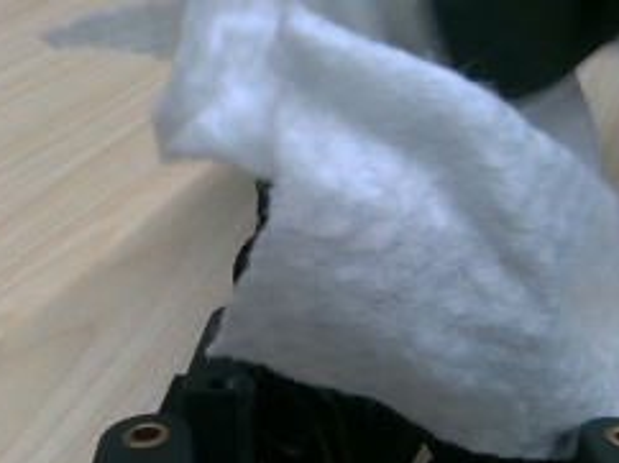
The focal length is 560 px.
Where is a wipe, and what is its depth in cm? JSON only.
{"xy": [433, 298], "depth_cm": 6.1}
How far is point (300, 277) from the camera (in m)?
0.060
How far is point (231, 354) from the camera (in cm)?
7.3
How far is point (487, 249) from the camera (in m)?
0.062
